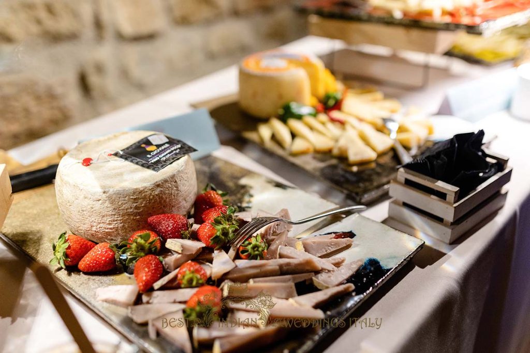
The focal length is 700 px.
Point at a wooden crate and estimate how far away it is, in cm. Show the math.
Location: (445, 202)
Edge pixels: (388, 211), (506, 194)
Size in pixels = √((506 − 388)² + (211 − 194)²) = 119 px
Real size ≈ 16.1 cm
Distance = focal length × real size / size in pixels = 700 × 16.1 / 119 = 94.7 cm
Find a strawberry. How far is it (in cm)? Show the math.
Location: (70, 249)
Edge pixels: (49, 260), (90, 241)
Size in pixels = √((90 − 49)² + (260 − 241)²) = 45 px
Real size ≈ 5.6 cm
Distance = focal length × real size / size in pixels = 700 × 5.6 / 45 = 87.1 cm
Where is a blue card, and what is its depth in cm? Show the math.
Location: (189, 131)
Edge pixels: (126, 129), (218, 137)
Size in pixels = √((218 − 126)² + (137 − 129)²) = 92 px
Real size ≈ 15.7 cm
Distance = focal length × real size / size in pixels = 700 × 15.7 / 92 = 119.5 cm
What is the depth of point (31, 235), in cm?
94.7
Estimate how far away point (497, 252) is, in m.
0.96
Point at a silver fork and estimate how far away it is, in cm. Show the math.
Location: (271, 219)
Edge pixels: (228, 243), (365, 205)
Size in pixels = √((365 − 228)² + (243 − 205)²) = 142 px
Real size ≈ 17.6 cm
Distance = focal length × real size / size in pixels = 700 × 17.6 / 142 = 86.8 cm
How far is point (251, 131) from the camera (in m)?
1.27
